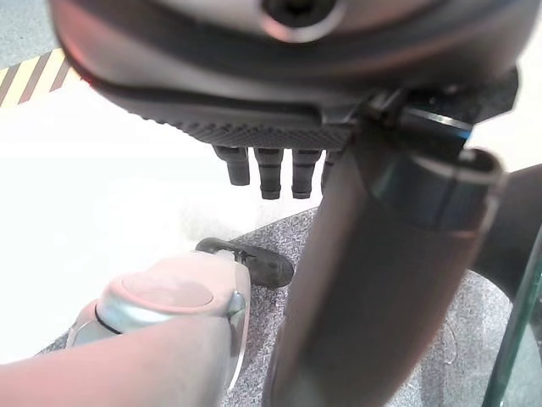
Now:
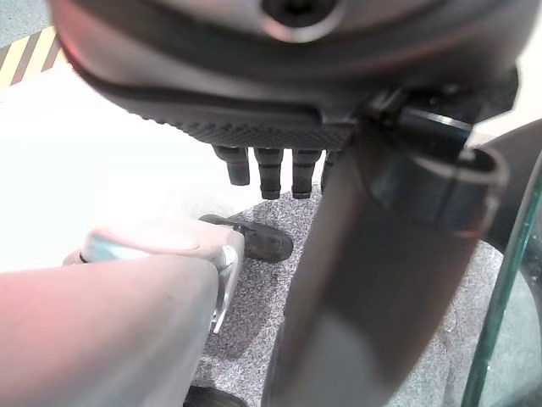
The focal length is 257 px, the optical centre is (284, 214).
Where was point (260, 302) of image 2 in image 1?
[258, 329]
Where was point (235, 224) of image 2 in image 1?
[236, 249]
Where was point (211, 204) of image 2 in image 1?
[212, 227]
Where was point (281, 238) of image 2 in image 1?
[281, 264]
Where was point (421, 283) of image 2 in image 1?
on the gripper
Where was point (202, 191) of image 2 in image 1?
[204, 214]
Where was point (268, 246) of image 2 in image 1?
[268, 272]
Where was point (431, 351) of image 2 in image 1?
[430, 382]
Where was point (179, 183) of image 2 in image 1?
[181, 205]
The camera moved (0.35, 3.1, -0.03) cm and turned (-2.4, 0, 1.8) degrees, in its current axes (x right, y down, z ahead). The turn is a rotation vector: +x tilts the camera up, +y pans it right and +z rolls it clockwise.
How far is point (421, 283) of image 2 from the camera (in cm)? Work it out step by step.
In image 1: it moves with the camera, so can't triangulate
Estimated depth ≈ 6.4 cm
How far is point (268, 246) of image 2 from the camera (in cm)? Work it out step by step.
In image 1: (268, 272)
Lens distortion: small
With the camera's turn undone = (268, 272) rotated by (2.4, 0, -1.8) degrees = (270, 261)
Parallax in y = 261 - 246 = 15 px
Pixels from centre = 261 - 214 = 47 px
Depth = (focal length * move down - pixels from centre * move ahead) / parallax = (257 * 3.1 - 47 * (-0.03)) / 15 = (796.7 - (-1.41)) / 15 = 798.11 / 15 = 53.2 cm
